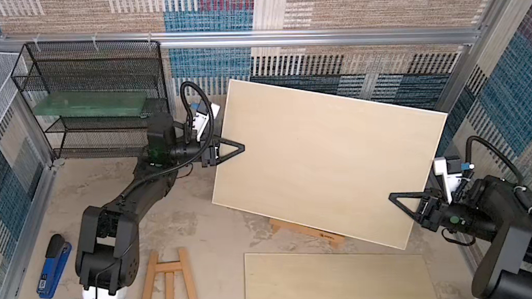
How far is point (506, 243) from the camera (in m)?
0.547
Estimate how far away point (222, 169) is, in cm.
93.8
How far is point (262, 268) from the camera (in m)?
0.979
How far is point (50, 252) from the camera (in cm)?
95.4
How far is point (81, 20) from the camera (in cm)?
92.7
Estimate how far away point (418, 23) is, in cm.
95.8
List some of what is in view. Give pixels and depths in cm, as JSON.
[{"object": "green board on shelf", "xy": [57, 103], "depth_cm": 100.3}]
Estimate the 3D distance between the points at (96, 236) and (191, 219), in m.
0.436
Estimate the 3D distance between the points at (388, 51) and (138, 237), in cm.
81.1
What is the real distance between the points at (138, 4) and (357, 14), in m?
0.521
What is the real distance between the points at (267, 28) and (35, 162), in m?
0.796
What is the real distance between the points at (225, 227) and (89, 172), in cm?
46.6
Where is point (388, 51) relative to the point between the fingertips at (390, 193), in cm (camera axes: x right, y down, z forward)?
7.6, -36.9, 18.6
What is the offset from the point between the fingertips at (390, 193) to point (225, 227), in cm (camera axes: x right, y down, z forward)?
-35.0, 9.3, 22.0
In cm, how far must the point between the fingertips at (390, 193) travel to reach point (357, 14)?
44.2
